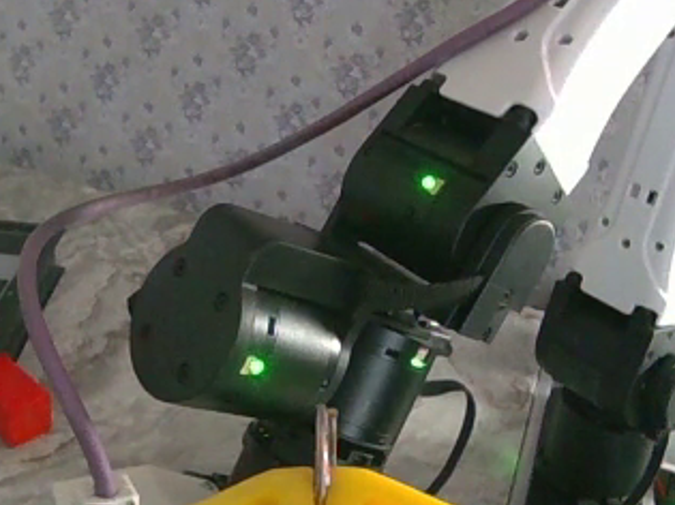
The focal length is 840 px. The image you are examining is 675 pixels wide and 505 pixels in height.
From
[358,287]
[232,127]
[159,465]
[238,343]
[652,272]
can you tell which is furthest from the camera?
[232,127]

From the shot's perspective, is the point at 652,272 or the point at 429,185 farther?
the point at 652,272

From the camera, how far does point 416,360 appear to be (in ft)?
1.085

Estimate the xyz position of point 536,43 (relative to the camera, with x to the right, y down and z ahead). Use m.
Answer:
(0.079, -0.083, 0.333)

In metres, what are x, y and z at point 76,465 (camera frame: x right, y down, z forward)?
(-0.161, 0.131, 0.519)

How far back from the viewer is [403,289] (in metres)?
0.308

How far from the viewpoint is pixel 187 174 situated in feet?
3.148

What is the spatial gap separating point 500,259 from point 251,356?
0.102m

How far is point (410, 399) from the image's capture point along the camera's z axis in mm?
342

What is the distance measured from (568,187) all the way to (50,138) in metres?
0.800

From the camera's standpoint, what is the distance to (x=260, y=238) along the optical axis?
280mm

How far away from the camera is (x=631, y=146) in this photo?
0.464m

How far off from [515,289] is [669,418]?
0.209 meters

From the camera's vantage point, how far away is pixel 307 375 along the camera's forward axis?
295 millimetres

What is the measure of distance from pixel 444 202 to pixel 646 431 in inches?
10.11

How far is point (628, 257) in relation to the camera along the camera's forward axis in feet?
1.545

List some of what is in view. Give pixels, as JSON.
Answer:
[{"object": "keyring", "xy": [320, 456]}]

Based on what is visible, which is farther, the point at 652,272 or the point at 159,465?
the point at 159,465
